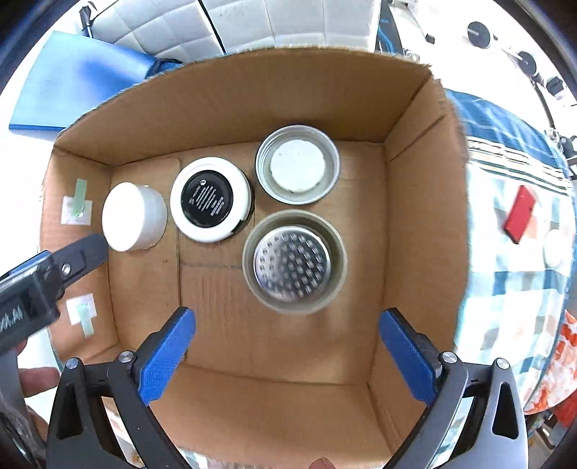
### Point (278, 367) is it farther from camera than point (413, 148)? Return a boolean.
True

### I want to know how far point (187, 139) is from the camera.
Around 6.5 inches.

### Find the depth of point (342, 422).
Around 5.0 inches.

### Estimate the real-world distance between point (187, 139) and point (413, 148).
Around 7.0 inches.

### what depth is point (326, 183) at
Around 5.9 inches.

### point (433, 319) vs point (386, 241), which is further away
Point (386, 241).

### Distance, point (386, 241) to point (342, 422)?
Around 5.9 inches.

